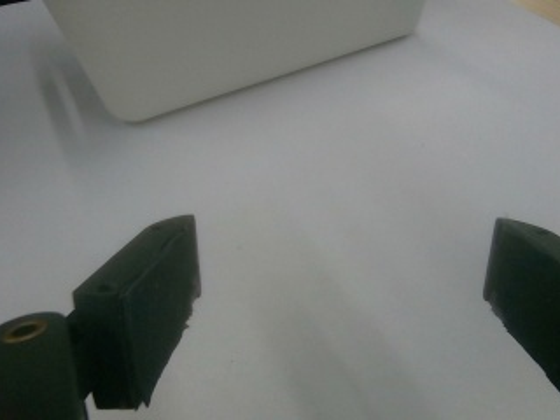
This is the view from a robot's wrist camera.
Q1. From this vantage point, how far off is the bin at 224,53? Answer in centimeters. Tell me briefly.
A1. About 25.3 centimeters from the camera.

Q2. Quick one: depth of the surface at 335,263? Answer in centimeters. Tell me briefly.
A2. About 19.9 centimeters.

Q3. For the surface at 419,165 and the surface at 473,356, whose distance to the camera is larger? Tell me briefly.
A3. The surface at 419,165, I'd say.

Q4. Tell me which of the surface at 139,56 and the surface at 133,289 sits nearer to the lens. Tell me briefly.
A4. the surface at 133,289

Q5. How much more remote from the camera is the surface at 60,254 than the surface at 221,350? Answer in centimeters. Tell me briefly.
A5. Looks like 3.4 centimeters.

